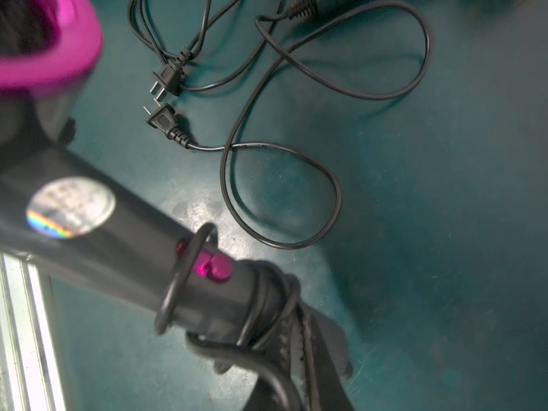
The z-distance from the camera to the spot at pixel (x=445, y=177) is 7.4 in.
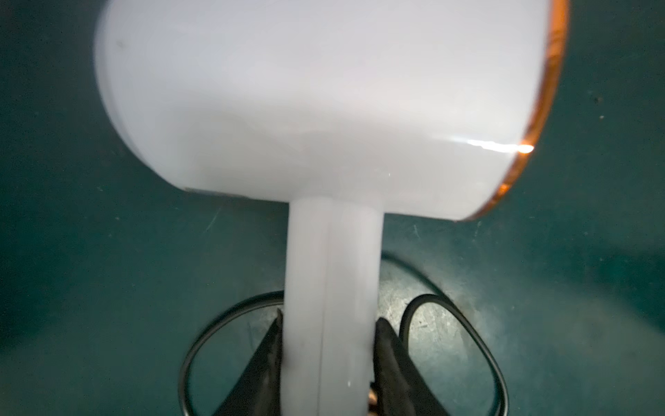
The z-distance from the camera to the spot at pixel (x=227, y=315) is 5.8 in.
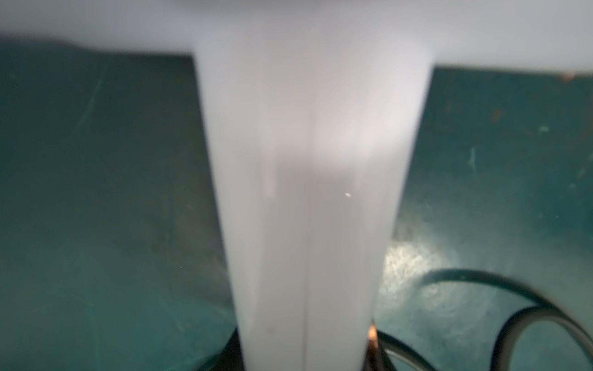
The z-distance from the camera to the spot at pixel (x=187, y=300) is 3.9 in.
